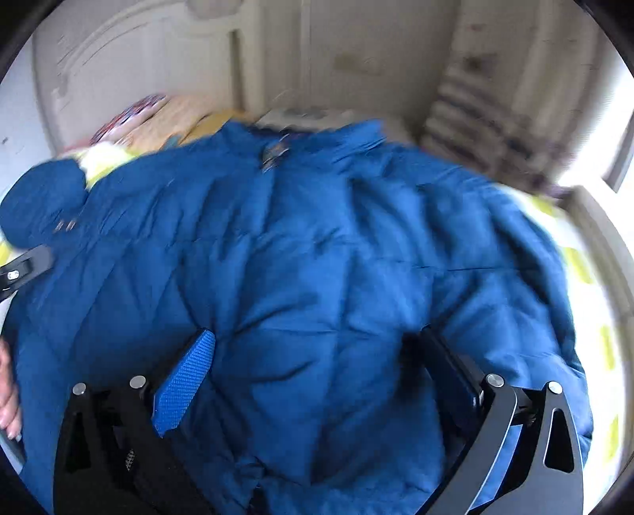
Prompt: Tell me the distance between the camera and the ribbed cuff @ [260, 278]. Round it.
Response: The camera can't see the ribbed cuff from here.

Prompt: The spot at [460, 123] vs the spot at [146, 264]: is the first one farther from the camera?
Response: yes

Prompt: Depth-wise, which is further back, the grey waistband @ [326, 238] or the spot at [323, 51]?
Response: There isn't a grey waistband in this view.

